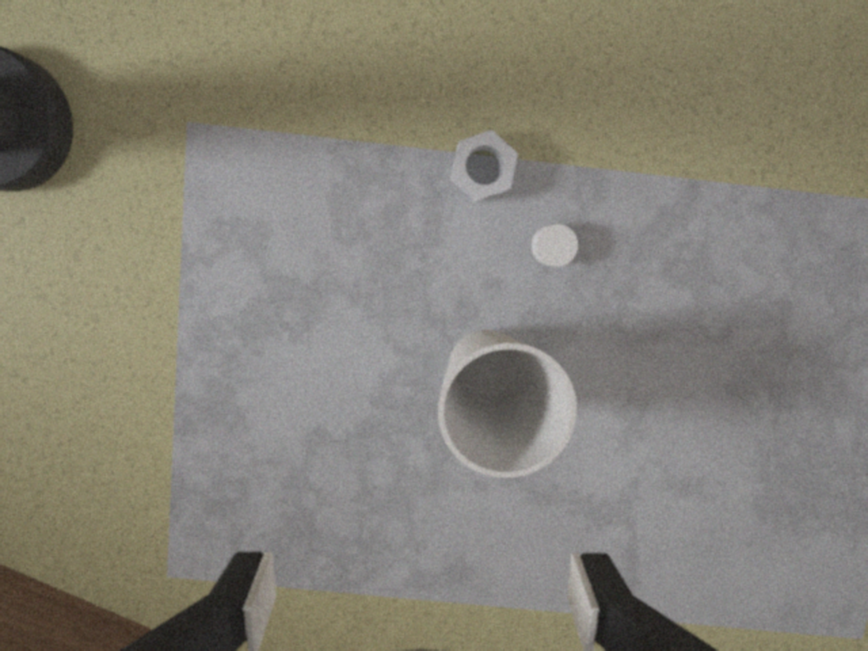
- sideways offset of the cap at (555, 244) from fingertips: 3 inches to the right
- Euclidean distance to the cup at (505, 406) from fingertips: 9 inches
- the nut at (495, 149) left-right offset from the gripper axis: 2 inches to the right
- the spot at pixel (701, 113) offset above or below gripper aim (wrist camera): 5 inches up
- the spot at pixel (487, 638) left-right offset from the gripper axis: 2 inches to the right
